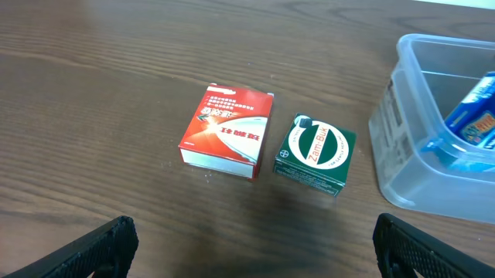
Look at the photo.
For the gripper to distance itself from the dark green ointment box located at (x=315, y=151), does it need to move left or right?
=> left
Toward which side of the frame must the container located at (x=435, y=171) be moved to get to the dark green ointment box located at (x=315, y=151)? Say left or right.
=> left
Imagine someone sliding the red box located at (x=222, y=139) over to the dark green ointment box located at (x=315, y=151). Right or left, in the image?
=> right
